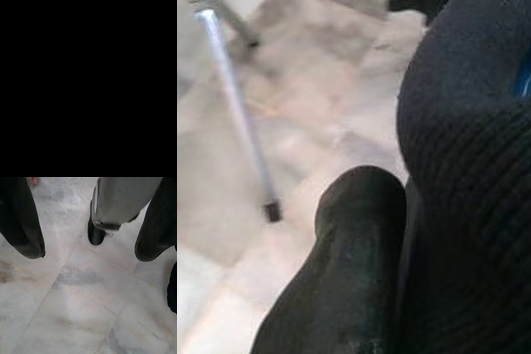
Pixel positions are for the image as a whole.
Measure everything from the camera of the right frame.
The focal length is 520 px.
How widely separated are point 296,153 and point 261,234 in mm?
161

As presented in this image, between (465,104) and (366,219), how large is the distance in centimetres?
2.3

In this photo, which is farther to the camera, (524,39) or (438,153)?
(524,39)

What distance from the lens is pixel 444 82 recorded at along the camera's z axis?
0.227 ft

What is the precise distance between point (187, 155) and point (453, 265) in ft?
3.100

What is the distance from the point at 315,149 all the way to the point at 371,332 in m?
0.881

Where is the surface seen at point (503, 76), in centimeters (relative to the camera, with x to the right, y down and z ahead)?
(2.2, -1.5, 7.4)

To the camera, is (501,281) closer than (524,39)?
Yes

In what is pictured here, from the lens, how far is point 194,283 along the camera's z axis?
0.818 metres

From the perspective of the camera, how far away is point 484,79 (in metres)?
0.070

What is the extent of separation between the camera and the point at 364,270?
63mm

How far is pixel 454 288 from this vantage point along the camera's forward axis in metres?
0.059

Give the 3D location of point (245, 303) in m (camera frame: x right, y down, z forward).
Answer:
(-0.158, 0.188, 0.787)

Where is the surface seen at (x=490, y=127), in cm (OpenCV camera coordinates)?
(1.5, -0.5, 5.5)

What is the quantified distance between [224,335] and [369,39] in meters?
0.641

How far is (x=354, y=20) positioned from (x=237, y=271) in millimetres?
598

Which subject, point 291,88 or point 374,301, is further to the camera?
point 291,88

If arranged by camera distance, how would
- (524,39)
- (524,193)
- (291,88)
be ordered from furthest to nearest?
(291,88), (524,39), (524,193)

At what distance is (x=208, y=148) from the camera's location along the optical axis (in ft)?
3.146

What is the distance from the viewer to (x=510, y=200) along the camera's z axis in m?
0.052

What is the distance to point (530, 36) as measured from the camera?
0.085m

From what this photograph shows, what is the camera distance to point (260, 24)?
1.145m

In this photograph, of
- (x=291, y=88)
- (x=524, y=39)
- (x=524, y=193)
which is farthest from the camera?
(x=291, y=88)
